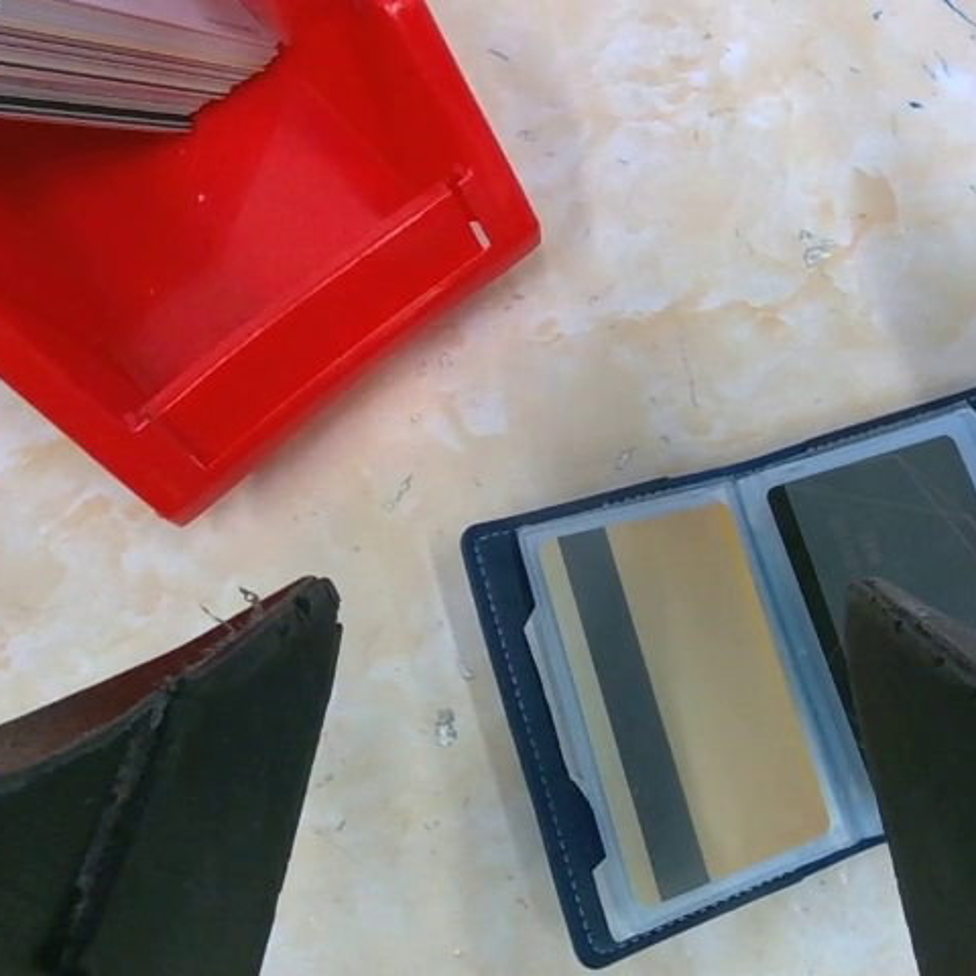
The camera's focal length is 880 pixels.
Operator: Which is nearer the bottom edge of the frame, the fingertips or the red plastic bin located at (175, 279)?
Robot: the fingertips
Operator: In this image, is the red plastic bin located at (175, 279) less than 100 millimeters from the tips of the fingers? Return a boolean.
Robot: false
